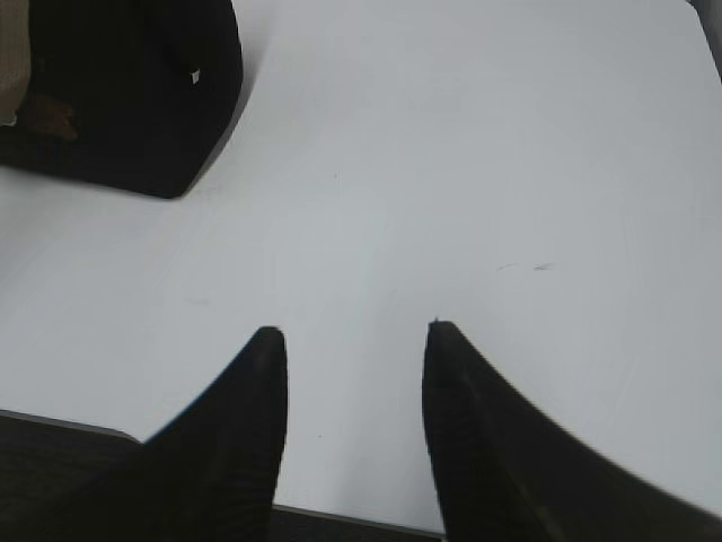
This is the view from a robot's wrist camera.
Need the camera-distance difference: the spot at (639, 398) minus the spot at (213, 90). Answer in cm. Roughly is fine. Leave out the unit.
-8
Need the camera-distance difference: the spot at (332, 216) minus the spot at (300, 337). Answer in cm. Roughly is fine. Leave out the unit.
6
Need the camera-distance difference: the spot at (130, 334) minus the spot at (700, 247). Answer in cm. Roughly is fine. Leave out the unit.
-6
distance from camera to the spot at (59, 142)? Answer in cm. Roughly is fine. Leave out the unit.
40
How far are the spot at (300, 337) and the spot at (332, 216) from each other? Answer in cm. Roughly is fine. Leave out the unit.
10
